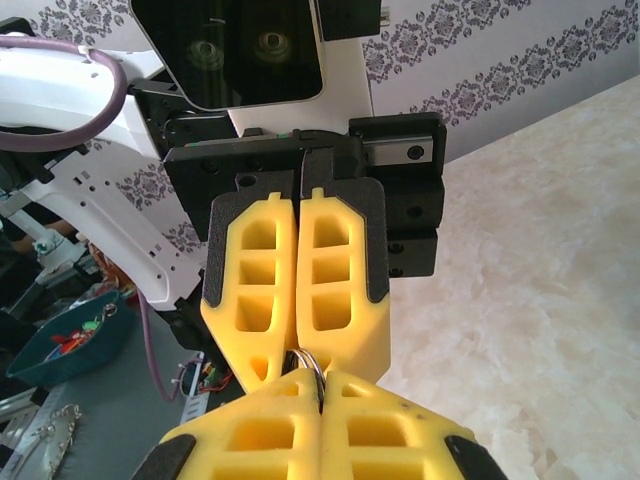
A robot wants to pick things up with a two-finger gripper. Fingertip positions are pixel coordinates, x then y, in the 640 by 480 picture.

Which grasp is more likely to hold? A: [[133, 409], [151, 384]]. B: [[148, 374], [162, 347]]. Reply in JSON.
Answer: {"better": "B", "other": "misses"}

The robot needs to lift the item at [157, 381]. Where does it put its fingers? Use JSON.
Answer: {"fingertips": [[132, 370], [176, 343]]}

